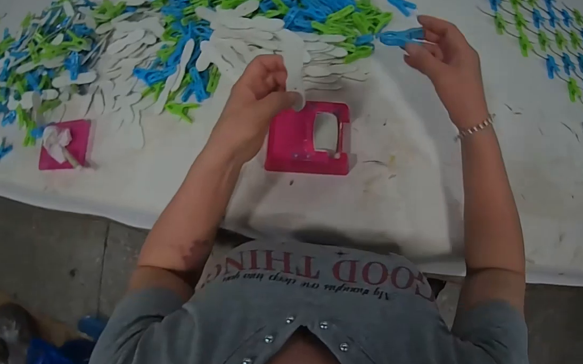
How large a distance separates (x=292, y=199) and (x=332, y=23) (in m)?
0.289

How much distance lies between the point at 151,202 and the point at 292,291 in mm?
333

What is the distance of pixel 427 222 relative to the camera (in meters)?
0.440

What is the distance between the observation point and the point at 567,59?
18.57 inches

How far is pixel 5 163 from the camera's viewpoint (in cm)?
51.2

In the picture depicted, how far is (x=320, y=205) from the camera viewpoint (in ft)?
1.467

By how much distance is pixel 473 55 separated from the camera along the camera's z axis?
0.996ft

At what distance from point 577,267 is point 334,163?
0.492m

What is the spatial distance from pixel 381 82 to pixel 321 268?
1.052 feet

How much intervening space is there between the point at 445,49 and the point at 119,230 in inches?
51.83

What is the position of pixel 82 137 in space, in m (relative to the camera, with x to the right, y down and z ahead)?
(-0.375, -0.088, 0.501)

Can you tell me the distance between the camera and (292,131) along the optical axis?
436 millimetres

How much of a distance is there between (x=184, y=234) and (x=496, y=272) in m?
0.372

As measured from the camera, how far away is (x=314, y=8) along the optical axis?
0.475 m

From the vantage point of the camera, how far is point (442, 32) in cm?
31.5

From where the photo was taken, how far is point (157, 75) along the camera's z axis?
488 mm

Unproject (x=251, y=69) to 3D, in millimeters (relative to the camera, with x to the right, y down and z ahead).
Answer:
(-43, -124, 342)

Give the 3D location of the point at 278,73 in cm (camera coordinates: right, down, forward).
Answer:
(-1.4, -12.4, 35.9)
